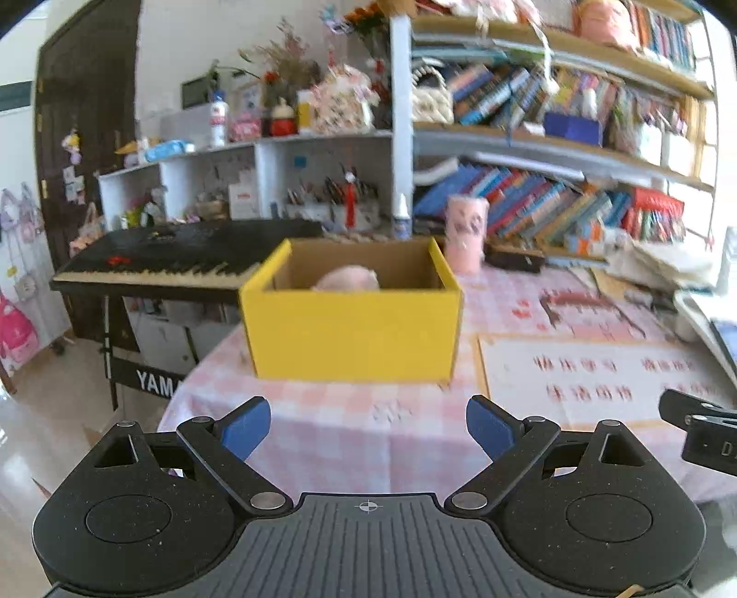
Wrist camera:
Pushing the black electronic keyboard seen at [203, 260] to the yellow cardboard box seen at [397, 333] moves it, in depth from the camera, closer
In distance from the camera, the black electronic keyboard seen at [203, 260] compared with the pink plush toy seen at [351, 279] is farther.
Since the black electronic keyboard seen at [203, 260] won't move, the pink plush toy seen at [351, 279] must go to the left in the image to meet it.
To reach the black electronic keyboard seen at [203, 260], the yellow cardboard box seen at [397, 333] would have to move horizontally in the image, toward the left.
